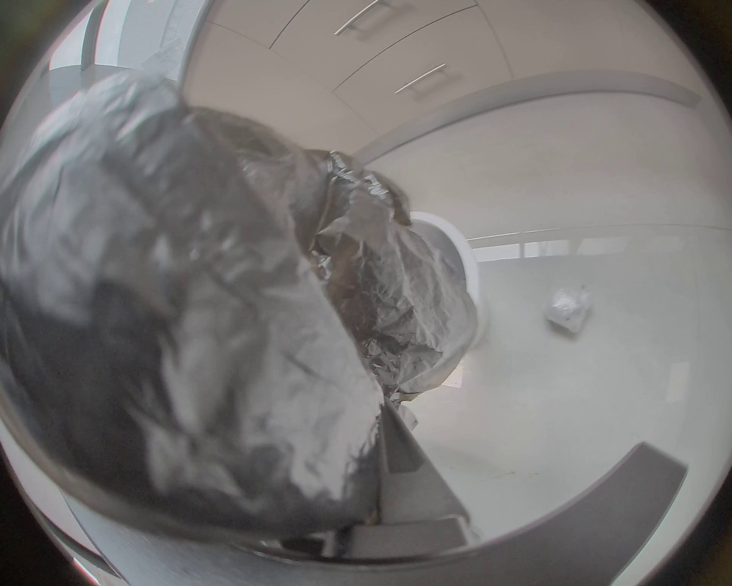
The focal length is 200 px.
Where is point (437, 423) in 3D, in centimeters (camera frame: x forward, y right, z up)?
(37.6, 15.4, -28.7)

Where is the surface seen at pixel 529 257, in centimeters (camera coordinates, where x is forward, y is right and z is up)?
(32.3, 32.4, 7.3)

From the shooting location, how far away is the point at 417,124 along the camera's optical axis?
0.524 metres

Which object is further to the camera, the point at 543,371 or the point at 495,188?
the point at 495,188

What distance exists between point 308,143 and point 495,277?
76.3 centimetres

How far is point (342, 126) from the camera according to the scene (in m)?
0.531

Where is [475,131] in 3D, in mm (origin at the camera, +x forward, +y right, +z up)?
(441, 324, 491)

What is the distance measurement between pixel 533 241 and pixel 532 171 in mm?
187

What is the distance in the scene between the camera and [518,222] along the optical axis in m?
0.345

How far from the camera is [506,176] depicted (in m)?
0.372

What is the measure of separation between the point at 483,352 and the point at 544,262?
21.7cm

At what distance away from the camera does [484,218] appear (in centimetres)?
40.0

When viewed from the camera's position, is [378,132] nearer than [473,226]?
No

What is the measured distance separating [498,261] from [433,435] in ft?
1.340

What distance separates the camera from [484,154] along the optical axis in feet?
1.363

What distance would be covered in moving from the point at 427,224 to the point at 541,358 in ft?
1.046

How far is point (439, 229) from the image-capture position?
0.732 feet

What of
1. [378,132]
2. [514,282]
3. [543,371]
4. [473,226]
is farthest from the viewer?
[378,132]

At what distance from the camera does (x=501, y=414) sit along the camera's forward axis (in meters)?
0.299

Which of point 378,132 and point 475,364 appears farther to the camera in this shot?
point 378,132

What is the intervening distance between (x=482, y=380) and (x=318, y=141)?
2.885 feet

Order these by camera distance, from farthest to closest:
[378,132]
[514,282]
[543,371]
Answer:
[378,132] > [514,282] > [543,371]

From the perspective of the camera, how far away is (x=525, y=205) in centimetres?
33.6
